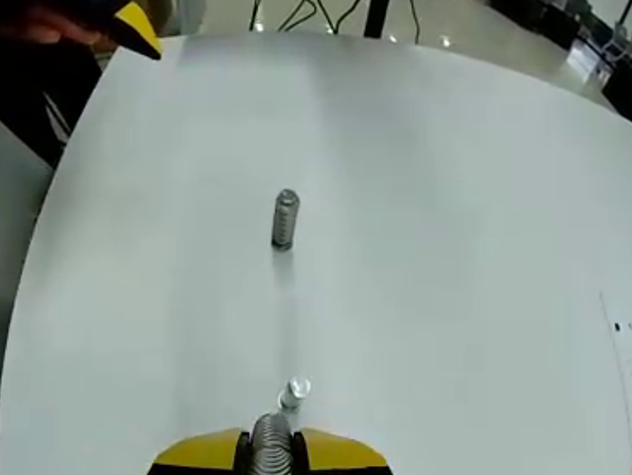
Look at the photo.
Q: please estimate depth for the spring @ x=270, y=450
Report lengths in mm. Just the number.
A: 103
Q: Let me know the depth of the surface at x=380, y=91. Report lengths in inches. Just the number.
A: 16.6
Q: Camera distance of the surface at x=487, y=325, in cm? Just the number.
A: 26.4
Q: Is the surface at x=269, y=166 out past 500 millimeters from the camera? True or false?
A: false
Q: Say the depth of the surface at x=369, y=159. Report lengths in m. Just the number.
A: 0.344
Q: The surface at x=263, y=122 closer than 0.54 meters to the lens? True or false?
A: true
